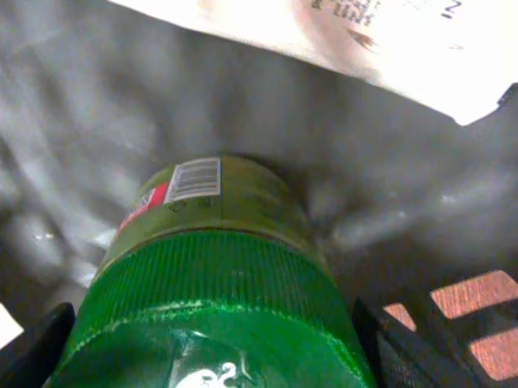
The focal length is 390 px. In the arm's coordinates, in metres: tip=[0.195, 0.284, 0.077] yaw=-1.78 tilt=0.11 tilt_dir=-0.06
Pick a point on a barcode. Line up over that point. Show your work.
Barcode: pixel (196, 179)
Going straight down, the gripper lands at: (217, 221)
Offset right in the image: about -0.006 m
Offset up in the image: about 0.028 m
Image right, in the arm's axes = (cos(yaw), sin(yaw)) = (cos(-1.78), sin(-1.78)) = (-0.208, -0.978)
Image up, in the arm's axes = (-sin(yaw), cos(yaw)) = (0.978, -0.208)
Move = offset right * image right + offset up * image up = -0.006 * (-0.208, -0.978) + 0.028 * (0.978, -0.208) = (0.029, 0.000) m
Target = tip + move = (0.195, 0.284) + (0.029, 0.000) = (0.224, 0.284) m
Length of the move = sqrt(0.029^2 + 0.000^2) = 0.029 m
Already lined up (within 0.02 m)? 0.029 >= 0.02, so no
